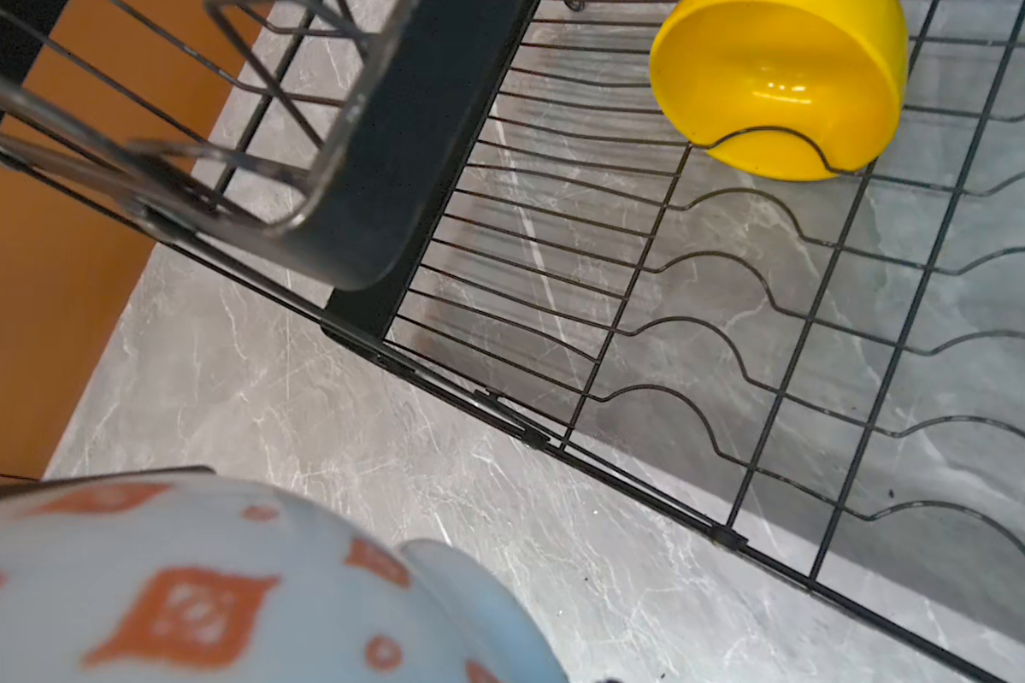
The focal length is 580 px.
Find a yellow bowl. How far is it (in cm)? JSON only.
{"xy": [778, 50], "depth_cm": 28.1}
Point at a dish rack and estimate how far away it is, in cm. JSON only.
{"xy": [989, 379], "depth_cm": 24.6}
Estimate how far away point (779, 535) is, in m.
0.269
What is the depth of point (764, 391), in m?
0.287
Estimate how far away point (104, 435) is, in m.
0.539
